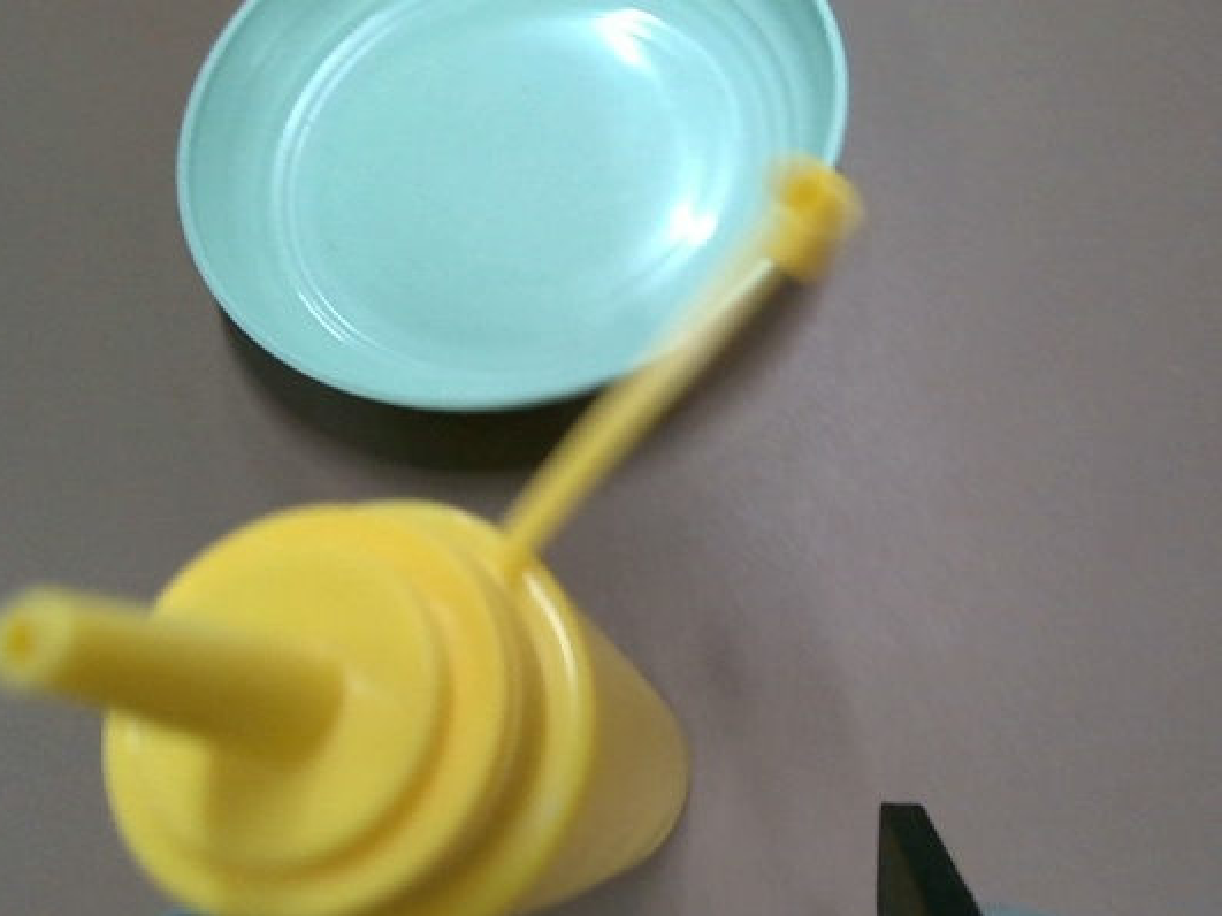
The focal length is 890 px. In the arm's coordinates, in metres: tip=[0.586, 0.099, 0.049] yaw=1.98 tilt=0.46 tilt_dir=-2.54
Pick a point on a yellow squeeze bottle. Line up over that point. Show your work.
Yellow squeeze bottle: at (390, 728)
Going straight down, the gripper lands at: (635, 825)
Gap right in the image ~ -0.010 m
Gap up in the image ~ 0.010 m
Image right, in the arm's axes = (cos(yaw), sin(yaw)) = (cos(1.98), sin(1.98)) = (-0.398, 0.917)
Image up, in the arm's axes = (-sin(yaw), cos(yaw)) = (-0.917, -0.398)
Move = gap right * image right + gap up * image up = -0.010 * (-0.398, 0.917) + 0.010 * (-0.917, -0.398) = (-0.005, -0.013) m
New position = tip + move = (0.586, 0.099) + (-0.005, -0.013) = (0.581, 0.086) m
Length of the move = sqrt((-0.005)**2 + (-0.013)**2) = 0.014 m
Lined up before moving (within 0.02 m)? 0.014 < 0.02, so yes
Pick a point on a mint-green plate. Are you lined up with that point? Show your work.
Mint-green plate: at (505, 153)
Going straight down, the gripper lands at: (635, 825)
Gap right in the image ~ -0.051 m
Gap up in the image ~ 0.200 m
Image right, in the arm's axes = (cos(yaw), sin(yaw)) = (cos(1.98), sin(1.98)) = (-0.398, 0.917)
Image up, in the arm's axes = (-sin(yaw), cos(yaw)) = (-0.917, -0.398)
Move = gap right * image right + gap up * image up = -0.051 * (-0.398, 0.917) + 0.200 * (-0.917, -0.398) = (-0.163, -0.126) m
New position = tip + move = (0.586, 0.099) + (-0.163, -0.126) = (0.423, -0.027) m
Length of the move = sqrt((-0.163)**2 + (-0.126)**2) = 0.206 m
Lined up (within 0.02 m)? 0.206 >= 0.02, so no
